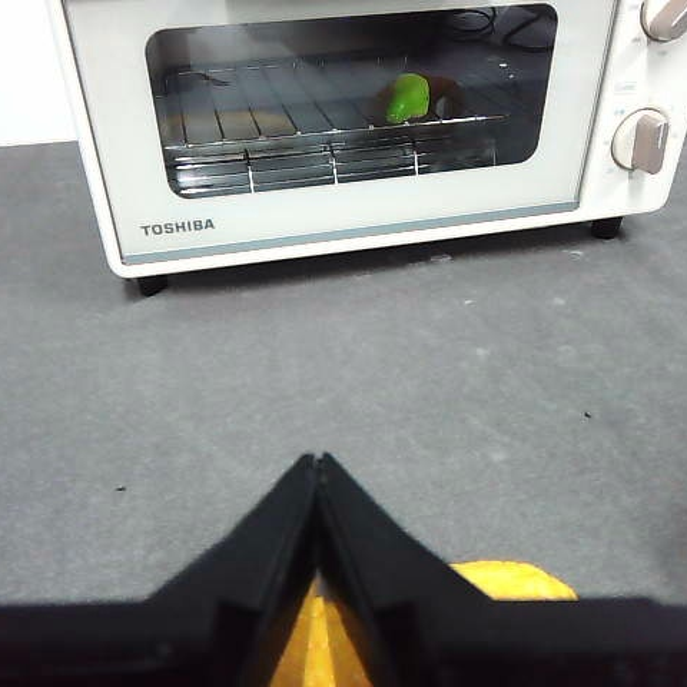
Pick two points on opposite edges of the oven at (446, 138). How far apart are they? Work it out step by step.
Physical span ≈ 35.4 cm
Endpoints: (79, 138), (683, 138)
Apparent span = 683 - 79 = 604 px
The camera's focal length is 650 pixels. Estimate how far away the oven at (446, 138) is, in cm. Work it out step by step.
Depth = focal length · physical span / apparent span = 650 · 35.4 / 604 = 38.1 cm
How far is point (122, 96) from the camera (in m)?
0.33
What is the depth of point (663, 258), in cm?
43.7
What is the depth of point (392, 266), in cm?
44.1
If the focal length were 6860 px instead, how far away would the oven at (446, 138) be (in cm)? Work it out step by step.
Depth = focal length · physical span / apparent span = 6860 · 35.4 / 604 = 402.1 cm
